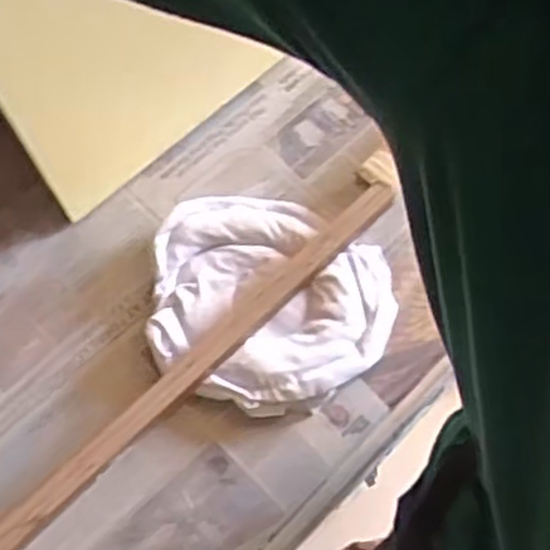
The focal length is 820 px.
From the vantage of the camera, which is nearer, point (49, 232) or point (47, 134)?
point (47, 134)

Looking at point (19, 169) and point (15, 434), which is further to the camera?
point (19, 169)

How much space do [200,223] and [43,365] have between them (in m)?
0.177

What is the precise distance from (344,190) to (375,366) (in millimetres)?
168

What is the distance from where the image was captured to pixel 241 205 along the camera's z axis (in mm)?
721

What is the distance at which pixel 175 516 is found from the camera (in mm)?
635

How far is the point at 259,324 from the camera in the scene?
66.8 centimetres

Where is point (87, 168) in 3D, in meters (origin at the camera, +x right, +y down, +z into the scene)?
(-0.157, -0.089, 0.693)

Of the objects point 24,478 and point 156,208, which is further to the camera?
point 156,208

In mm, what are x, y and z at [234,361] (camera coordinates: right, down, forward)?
(-33, 70, 662)

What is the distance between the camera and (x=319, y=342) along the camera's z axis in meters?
0.667

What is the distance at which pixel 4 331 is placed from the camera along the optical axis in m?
0.696

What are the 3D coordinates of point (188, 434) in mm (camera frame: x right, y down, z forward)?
(-70, 129, 661)

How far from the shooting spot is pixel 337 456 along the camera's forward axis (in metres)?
0.657

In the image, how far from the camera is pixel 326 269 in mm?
696

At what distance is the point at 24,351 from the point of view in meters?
0.690

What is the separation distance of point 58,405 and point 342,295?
0.251m

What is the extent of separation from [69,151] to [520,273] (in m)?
0.487

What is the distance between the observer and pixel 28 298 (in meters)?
0.706

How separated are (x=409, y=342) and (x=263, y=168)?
209mm

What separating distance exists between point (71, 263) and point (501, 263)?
1.685ft
